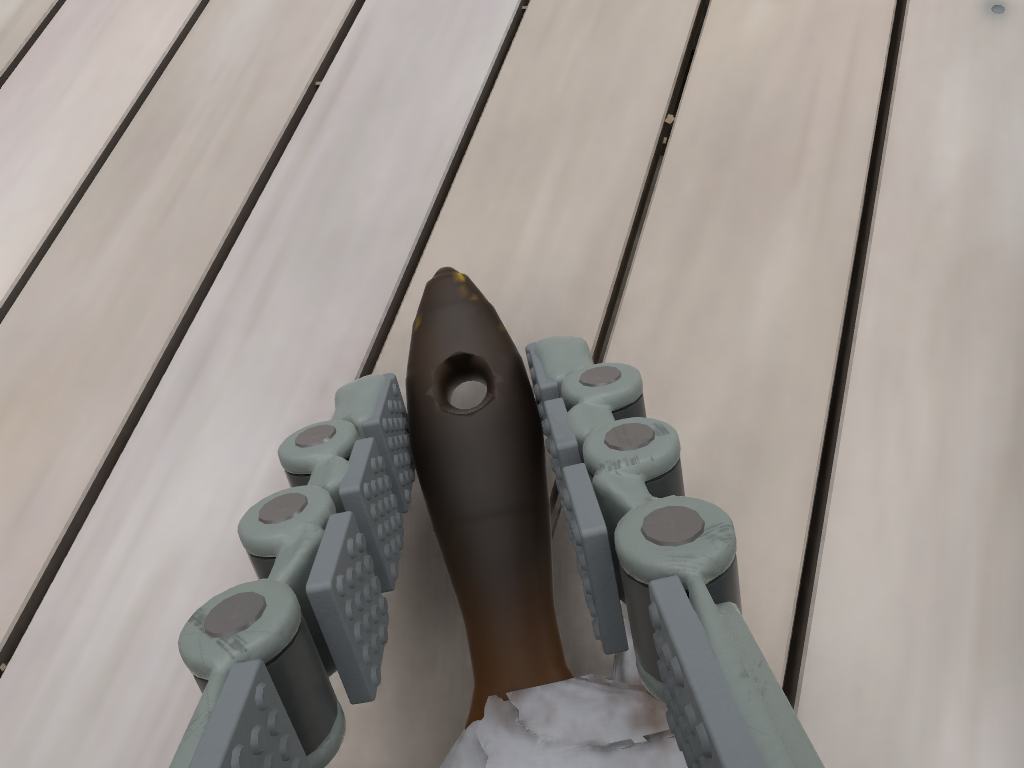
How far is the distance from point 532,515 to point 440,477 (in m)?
0.021

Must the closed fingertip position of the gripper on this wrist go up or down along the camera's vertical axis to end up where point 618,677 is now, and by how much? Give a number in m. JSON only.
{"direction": "down", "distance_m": 0.045}

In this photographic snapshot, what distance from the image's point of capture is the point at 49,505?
0.195 metres

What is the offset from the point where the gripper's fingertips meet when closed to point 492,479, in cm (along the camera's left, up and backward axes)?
(-0.4, -0.8, -0.2)

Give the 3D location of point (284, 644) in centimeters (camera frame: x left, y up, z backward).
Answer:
(2.8, -3.2, -9.1)

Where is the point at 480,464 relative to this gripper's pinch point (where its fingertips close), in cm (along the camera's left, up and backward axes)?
(-0.2, -0.5, -0.3)

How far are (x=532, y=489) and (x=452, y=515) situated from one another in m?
0.017

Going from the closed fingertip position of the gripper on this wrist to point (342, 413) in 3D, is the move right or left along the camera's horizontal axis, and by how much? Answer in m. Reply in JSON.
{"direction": "left", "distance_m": 0.026}

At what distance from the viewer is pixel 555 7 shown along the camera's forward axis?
0.250 meters

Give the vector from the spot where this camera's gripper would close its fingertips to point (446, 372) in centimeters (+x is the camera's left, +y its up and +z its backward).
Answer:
(0.6, 1.4, -1.3)

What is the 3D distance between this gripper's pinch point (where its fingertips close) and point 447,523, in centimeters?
1.7

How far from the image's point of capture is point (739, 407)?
185mm

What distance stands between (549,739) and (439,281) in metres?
0.098

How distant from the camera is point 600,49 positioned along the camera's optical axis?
0.240m

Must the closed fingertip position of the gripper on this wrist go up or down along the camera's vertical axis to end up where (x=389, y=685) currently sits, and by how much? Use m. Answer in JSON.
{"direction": "down", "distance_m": 0.056}

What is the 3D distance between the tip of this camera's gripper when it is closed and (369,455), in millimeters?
26

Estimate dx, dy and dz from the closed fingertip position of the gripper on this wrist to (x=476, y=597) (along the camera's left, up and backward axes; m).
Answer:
(-0.001, -0.030, 0.005)

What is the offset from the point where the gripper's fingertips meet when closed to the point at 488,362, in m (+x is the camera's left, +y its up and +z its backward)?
(-0.003, 0.016, -0.011)

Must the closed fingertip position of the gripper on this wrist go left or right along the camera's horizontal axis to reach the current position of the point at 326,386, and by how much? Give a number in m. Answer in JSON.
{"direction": "left", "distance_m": 0.042}

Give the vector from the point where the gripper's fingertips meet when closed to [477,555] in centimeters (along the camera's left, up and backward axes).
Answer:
(-0.1, -2.2, 0.3)
